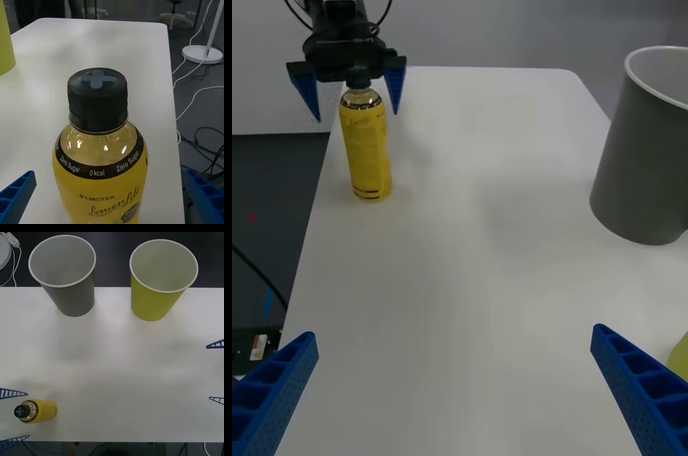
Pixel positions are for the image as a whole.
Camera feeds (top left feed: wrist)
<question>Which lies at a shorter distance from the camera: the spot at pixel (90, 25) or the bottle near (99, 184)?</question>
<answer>bottle near (99, 184)</answer>
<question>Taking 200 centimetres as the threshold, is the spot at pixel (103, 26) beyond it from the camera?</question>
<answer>no</answer>
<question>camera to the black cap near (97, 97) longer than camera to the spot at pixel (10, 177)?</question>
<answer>no</answer>
